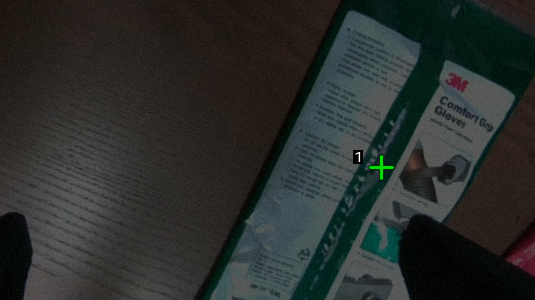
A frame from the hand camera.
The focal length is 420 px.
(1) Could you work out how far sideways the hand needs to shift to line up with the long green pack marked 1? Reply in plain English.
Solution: About 10.6 cm to the right, I think.
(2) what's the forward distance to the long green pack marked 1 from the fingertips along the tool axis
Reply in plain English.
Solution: 14.0 cm ahead.
